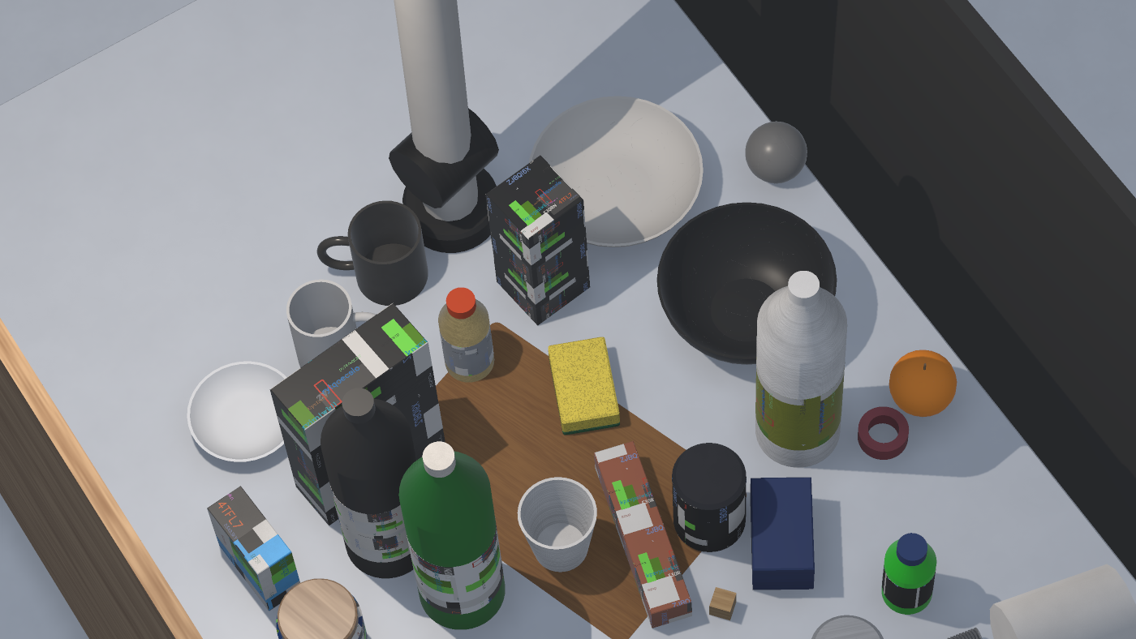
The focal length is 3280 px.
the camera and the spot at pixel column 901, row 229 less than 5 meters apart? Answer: Yes.
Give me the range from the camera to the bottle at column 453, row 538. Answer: 3.12 meters.
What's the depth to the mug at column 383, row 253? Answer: 3.52 meters.
